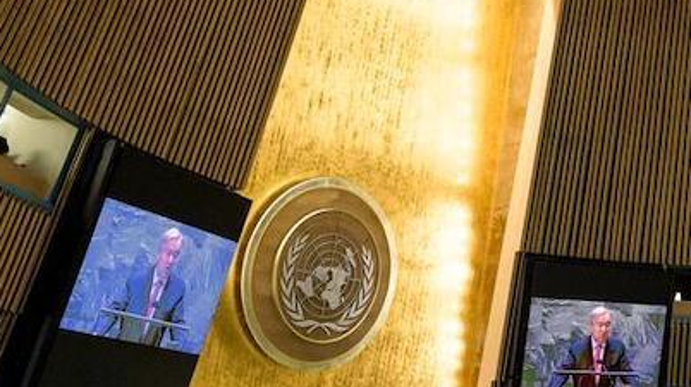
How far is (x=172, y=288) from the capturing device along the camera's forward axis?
49.4ft

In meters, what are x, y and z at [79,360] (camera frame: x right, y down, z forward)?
(-3.21, 2.07, 13.82)

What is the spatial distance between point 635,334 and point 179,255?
8.86 meters

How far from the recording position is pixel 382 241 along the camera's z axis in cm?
2047

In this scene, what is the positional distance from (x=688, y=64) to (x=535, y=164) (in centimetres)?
366

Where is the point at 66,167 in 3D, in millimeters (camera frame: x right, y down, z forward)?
(-3410, -286, 14275)

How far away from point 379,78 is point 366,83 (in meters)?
0.29

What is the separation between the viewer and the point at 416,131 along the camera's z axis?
68.9 ft

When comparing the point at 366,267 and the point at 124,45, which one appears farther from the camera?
the point at 366,267

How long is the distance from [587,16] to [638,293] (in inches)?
206

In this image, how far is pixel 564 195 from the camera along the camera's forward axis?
65.1ft

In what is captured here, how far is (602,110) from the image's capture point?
20017 millimetres

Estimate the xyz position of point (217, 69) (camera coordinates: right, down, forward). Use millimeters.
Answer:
(-1709, -1680, 15616)

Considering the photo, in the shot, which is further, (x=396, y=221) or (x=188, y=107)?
(x=396, y=221)

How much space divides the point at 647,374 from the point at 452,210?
4.99m

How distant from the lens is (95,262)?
13904mm

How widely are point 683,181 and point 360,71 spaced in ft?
21.3

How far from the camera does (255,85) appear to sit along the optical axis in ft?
52.8

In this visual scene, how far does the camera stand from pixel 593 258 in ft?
64.8

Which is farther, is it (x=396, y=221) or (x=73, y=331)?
(x=396, y=221)

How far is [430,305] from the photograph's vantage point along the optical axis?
68.7 feet
